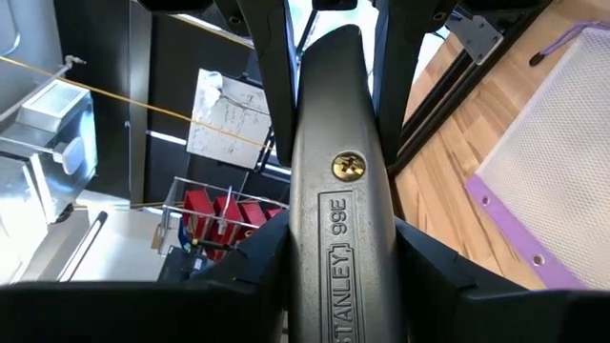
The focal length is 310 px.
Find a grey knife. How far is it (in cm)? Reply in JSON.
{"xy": [340, 237], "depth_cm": 8.0}
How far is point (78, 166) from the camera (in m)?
3.232
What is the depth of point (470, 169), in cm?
48.7
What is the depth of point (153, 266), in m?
3.634
